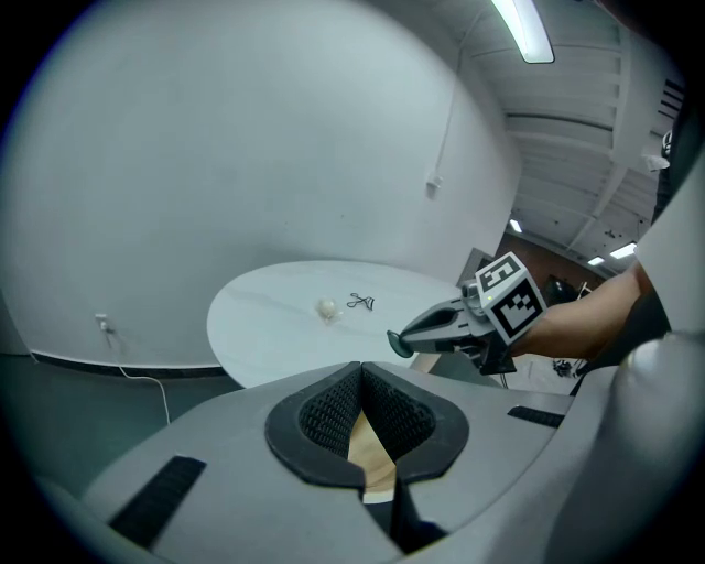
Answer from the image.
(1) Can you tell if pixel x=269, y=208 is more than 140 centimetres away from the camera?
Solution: No.
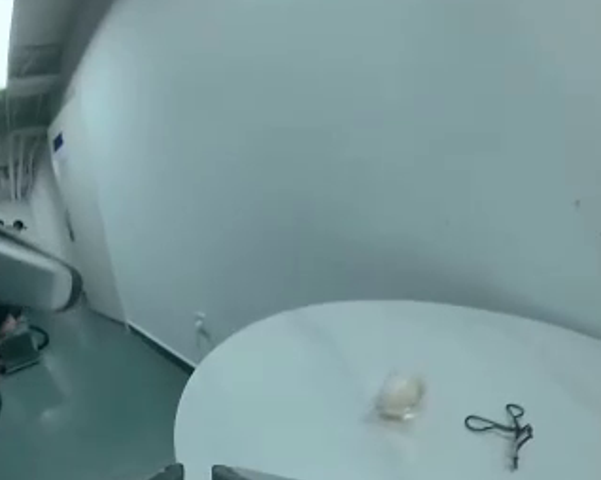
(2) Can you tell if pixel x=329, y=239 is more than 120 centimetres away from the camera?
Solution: No.
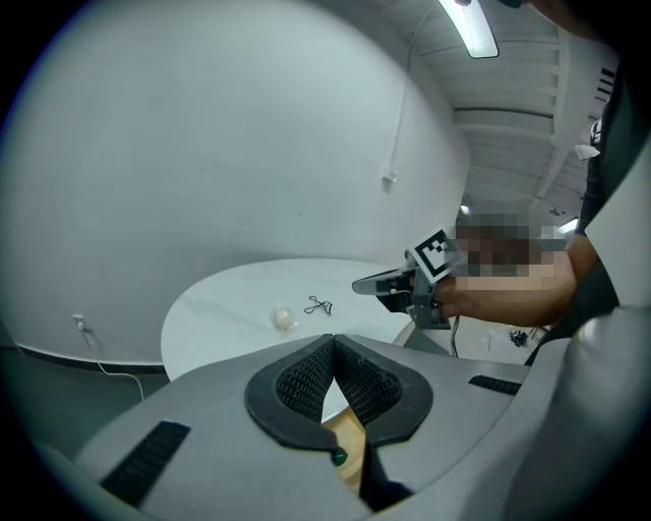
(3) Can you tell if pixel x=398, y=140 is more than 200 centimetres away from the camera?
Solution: No.
